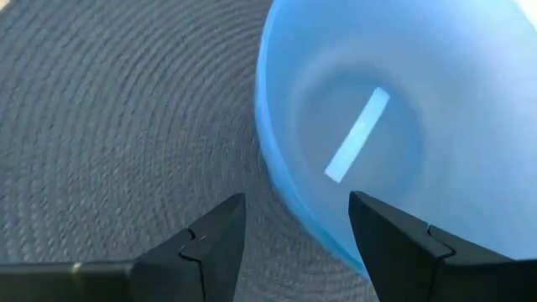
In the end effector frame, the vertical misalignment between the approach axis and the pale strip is 0.6 cm up.
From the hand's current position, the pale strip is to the right.
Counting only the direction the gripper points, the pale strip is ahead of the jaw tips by 7.4 cm.
